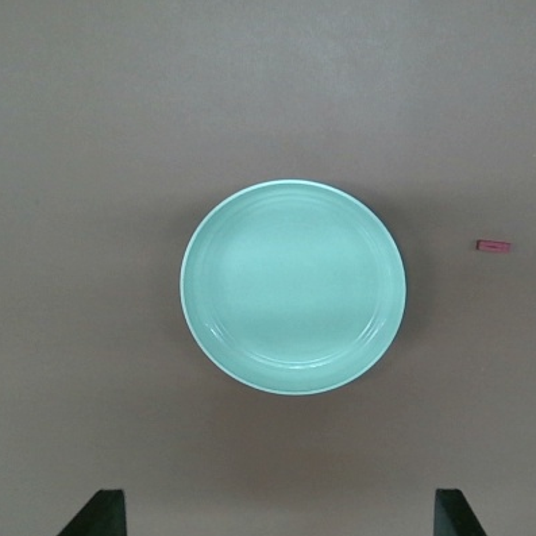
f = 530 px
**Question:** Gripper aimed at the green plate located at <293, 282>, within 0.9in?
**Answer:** No

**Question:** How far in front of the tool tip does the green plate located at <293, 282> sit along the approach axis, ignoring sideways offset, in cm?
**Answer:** 31.8cm

